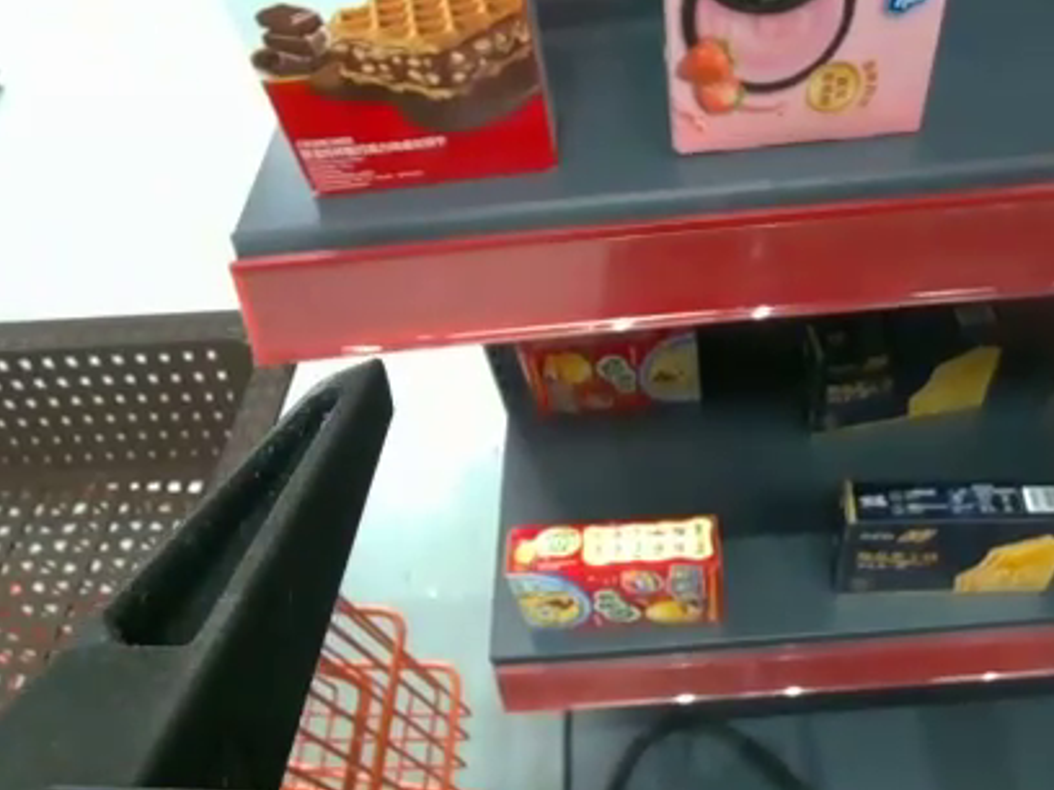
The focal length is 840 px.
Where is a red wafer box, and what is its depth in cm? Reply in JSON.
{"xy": [399, 68], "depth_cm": 27.9}
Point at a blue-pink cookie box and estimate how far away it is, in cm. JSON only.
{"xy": [802, 47], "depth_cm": 27.7}
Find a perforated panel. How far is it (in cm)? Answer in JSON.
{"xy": [3, 489], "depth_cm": 43.0}
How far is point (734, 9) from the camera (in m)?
0.27
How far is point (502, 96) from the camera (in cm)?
29.1
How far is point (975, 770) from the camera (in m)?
0.94
